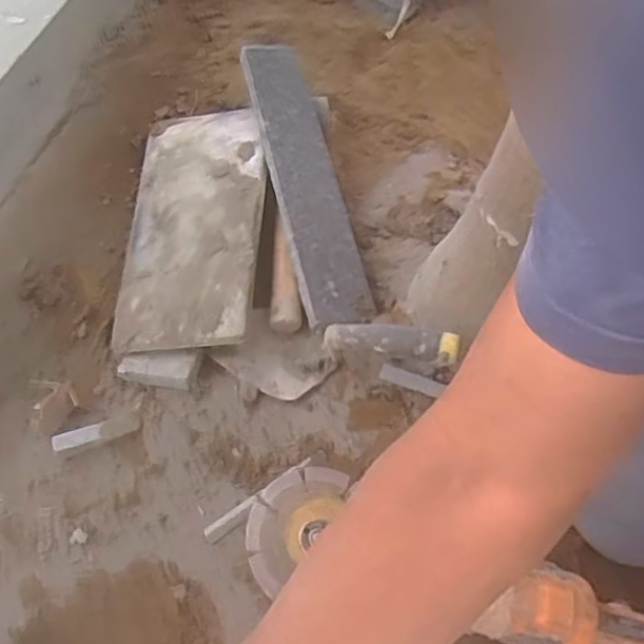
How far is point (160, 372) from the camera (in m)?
0.64
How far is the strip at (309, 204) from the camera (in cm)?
71.9
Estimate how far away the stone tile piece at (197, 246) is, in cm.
71.6
